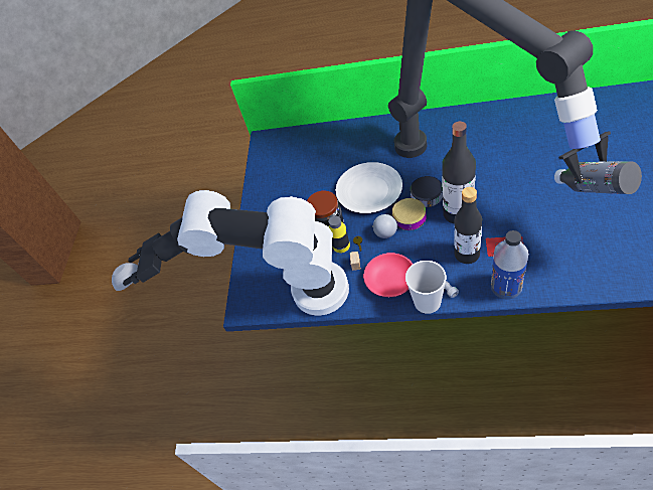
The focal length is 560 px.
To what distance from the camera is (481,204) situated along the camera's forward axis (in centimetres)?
146.5

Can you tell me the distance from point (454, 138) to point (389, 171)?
343 mm

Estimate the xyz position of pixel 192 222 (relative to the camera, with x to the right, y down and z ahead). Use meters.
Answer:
(-0.300, -0.050, 1.253)

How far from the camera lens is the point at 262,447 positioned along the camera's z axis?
1.07 meters

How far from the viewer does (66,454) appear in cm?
222.2

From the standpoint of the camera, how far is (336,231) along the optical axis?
1390mm

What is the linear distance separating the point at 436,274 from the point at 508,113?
2.074 ft

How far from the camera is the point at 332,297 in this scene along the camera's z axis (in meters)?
1.34

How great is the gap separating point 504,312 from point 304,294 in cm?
46.3

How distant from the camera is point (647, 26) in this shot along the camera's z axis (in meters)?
1.48

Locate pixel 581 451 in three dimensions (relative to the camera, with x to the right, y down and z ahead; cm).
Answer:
(44.0, 35.6, 99.7)

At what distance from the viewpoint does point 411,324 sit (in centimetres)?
229.1

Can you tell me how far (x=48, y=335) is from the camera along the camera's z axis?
2.57m

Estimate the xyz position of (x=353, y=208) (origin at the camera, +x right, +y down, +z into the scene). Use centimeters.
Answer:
(7.3, -9.7, 151.0)

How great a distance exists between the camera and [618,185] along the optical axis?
1.07 meters

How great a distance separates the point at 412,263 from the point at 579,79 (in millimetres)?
533

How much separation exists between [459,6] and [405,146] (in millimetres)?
505

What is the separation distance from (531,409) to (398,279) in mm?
982
